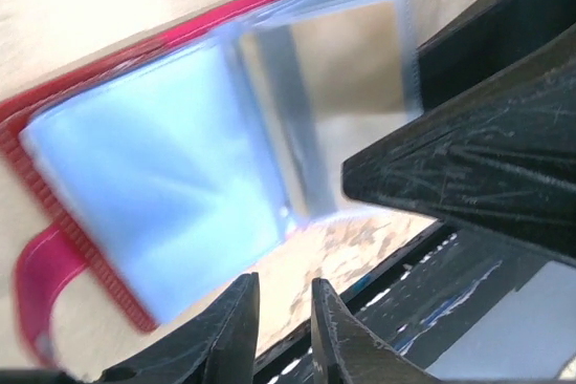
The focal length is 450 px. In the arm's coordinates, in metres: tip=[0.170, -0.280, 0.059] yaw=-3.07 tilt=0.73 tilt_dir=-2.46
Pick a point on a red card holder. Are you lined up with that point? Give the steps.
Red card holder: at (59, 254)
Spot straight below the gripper: (217, 228)
Error right in the image ≈ -0.057 m
Error up in the image ≈ 0.005 m, after correcting for the viewing angle (in raw pixels, the point is below the landing spot)
Image right, in the arm's axes = (cos(yaw), sin(yaw)) = (cos(-3.07), sin(-3.07)) = (-0.997, -0.072)
Image up, in the arm's axes = (-sin(yaw), cos(yaw)) = (0.072, -0.997)
Move = error right * image right + error up * image up = -0.057 * (-0.997, -0.072) + 0.005 * (0.072, -0.997) = (0.057, -0.001) m
New position = tip + move = (0.170, -0.280) + (0.057, -0.001) = (0.227, -0.281) m
Distance to move = sqrt(0.057^2 + (-0.001)^2) = 0.057 m
Lined up (within 0.02 m)? 0.057 >= 0.02, so no
